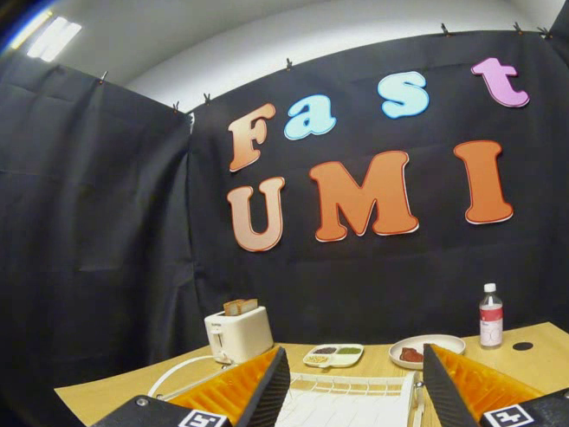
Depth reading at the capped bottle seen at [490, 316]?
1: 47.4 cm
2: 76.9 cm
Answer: 1
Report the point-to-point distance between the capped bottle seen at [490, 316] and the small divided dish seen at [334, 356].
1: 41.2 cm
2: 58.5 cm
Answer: 1
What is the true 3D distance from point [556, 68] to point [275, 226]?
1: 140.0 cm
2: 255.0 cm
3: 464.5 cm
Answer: 1
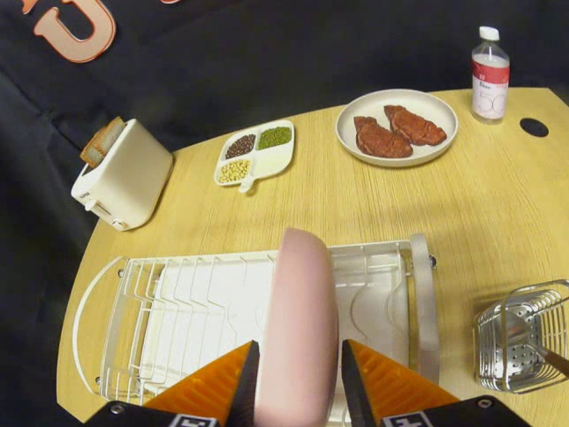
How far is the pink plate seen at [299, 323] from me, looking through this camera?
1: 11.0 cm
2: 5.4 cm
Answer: 1
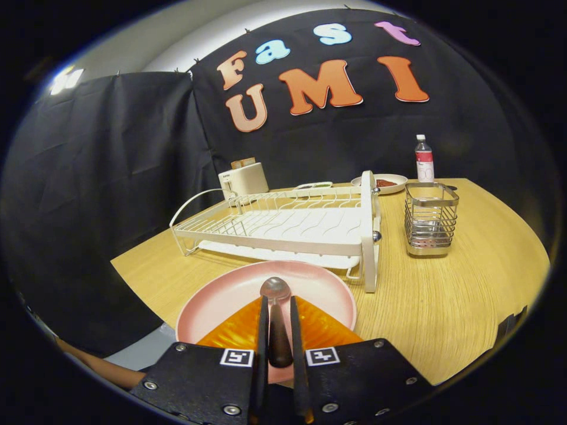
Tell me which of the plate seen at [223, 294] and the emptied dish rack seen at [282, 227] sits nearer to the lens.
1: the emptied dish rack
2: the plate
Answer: 2
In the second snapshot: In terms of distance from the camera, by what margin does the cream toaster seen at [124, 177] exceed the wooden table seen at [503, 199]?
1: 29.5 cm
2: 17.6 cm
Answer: 2
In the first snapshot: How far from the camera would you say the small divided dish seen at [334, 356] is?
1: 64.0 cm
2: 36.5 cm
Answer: 1
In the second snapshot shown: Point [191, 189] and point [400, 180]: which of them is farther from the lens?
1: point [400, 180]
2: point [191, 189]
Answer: 2
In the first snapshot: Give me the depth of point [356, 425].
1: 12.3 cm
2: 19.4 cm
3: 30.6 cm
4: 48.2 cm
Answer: 3
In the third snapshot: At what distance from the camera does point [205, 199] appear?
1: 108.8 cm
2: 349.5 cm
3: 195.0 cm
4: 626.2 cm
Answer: 1
